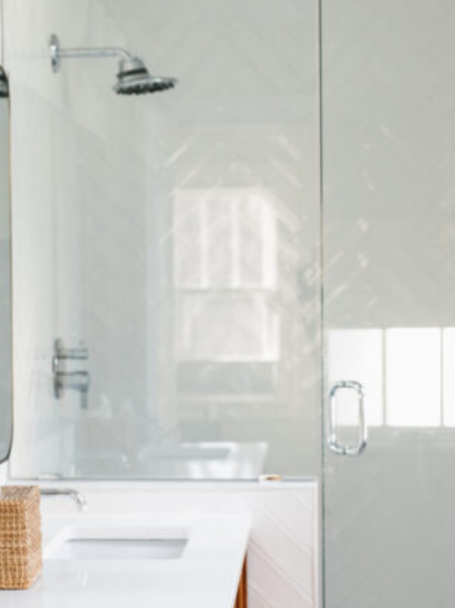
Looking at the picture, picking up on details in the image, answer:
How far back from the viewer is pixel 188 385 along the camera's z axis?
299 centimetres

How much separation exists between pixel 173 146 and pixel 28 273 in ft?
1.52

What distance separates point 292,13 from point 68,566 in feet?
4.61

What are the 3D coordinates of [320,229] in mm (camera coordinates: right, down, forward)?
(218, -174, 2968)

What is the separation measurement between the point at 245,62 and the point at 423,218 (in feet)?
1.87

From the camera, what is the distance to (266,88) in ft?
9.81

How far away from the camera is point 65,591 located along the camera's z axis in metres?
2.11

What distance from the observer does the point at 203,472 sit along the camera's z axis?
9.73ft

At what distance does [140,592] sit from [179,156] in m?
1.24

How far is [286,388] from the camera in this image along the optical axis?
2969 millimetres

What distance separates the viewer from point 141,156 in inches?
118

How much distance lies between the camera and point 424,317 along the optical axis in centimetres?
306

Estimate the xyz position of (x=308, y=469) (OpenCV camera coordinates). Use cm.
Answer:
(19, 39, 293)

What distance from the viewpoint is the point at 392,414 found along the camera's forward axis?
302cm

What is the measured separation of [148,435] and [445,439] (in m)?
0.74

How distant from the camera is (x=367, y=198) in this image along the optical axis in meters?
3.00

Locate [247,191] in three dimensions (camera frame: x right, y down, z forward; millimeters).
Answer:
(46, -265, 2979)

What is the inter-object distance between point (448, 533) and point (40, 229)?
1262 millimetres
